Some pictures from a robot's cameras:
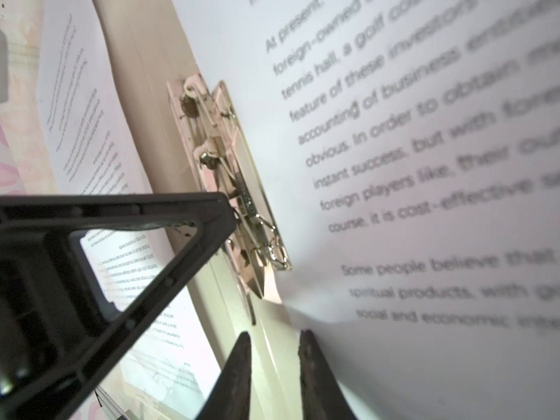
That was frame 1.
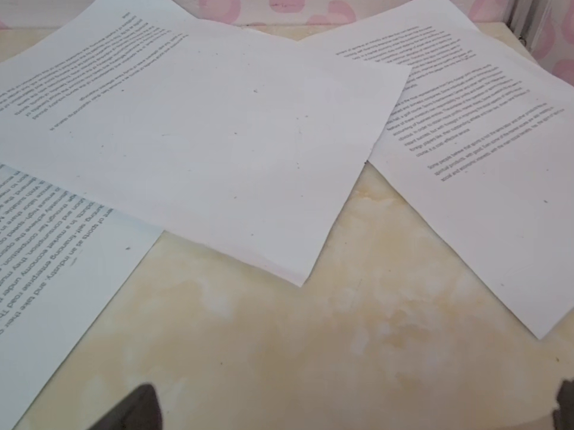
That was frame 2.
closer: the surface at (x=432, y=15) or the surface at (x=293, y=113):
surface at (x=293, y=113)
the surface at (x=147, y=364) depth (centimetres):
19.6
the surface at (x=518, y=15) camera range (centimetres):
38.9
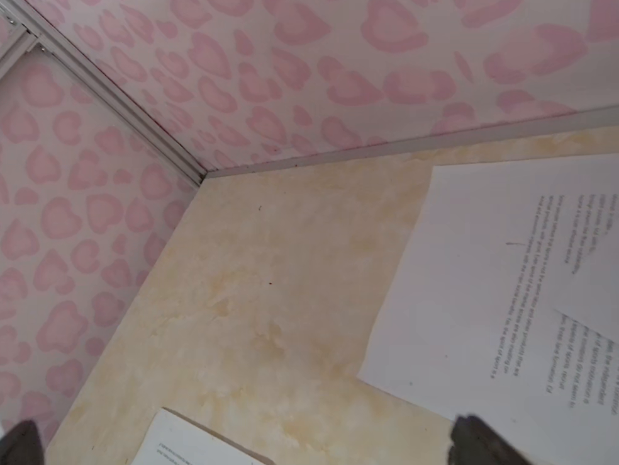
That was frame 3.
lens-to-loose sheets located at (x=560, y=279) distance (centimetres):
32.3
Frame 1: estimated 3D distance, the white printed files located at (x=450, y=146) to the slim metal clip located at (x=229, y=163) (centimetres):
7.1
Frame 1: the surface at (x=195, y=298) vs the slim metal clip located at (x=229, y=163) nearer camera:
slim metal clip located at (x=229, y=163)
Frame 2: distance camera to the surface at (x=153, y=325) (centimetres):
20.7
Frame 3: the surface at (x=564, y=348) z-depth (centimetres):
30.0
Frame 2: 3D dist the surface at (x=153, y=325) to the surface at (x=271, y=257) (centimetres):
6.2
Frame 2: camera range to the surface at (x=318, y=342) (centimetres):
19.4
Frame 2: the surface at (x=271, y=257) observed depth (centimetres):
22.2
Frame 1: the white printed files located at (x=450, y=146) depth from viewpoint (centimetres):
5.3
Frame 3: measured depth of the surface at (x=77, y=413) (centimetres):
62.8
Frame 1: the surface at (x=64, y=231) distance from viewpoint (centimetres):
6.9
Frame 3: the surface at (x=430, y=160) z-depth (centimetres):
46.0
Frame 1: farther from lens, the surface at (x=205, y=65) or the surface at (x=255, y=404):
surface at (x=255, y=404)
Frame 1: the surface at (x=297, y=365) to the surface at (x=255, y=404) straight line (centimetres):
4.9
